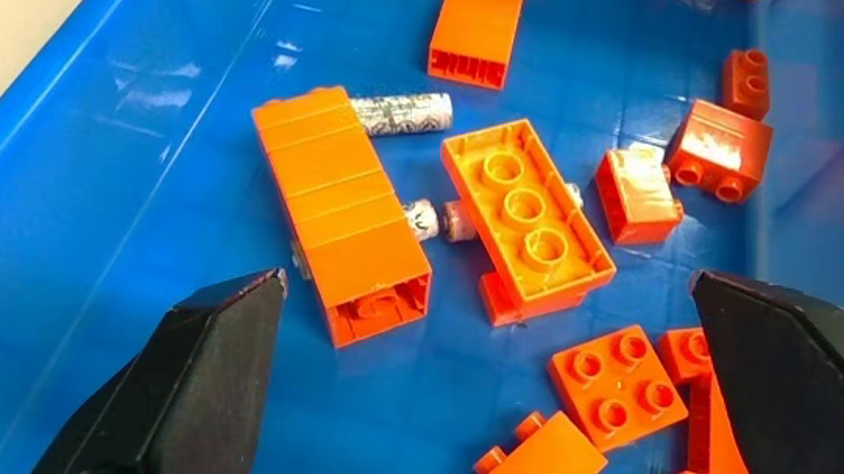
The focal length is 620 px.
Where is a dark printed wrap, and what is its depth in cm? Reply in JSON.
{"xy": [400, 114], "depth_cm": 20.1}
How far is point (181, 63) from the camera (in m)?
0.191
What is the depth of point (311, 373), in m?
0.167
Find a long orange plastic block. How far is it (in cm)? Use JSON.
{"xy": [340, 209], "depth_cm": 16.3}
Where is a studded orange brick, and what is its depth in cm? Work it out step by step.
Pixel: (528, 214)
Endpoints: (480, 239), (565, 189)
Size in pixels = √((565 − 480)² + (239 − 189)²) = 99 px
Actual size ≈ 2.8 cm
Depth = focal length × actual size / size in pixels = 620 × 2.8 / 99 = 17.5 cm
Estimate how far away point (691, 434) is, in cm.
16.0
